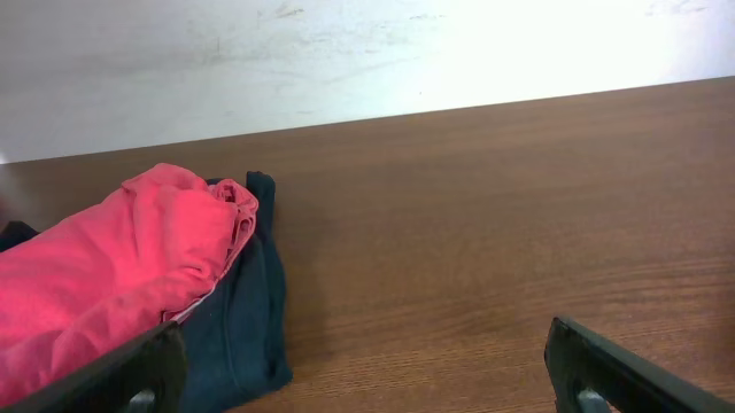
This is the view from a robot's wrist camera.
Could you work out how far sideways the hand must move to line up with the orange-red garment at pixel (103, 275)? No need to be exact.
19 cm left
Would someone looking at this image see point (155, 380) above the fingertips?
no
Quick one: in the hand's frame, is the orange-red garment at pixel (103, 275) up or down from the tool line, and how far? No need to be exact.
9 cm down
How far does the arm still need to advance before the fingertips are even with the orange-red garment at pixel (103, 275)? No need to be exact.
15 cm
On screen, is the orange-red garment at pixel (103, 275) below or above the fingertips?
above
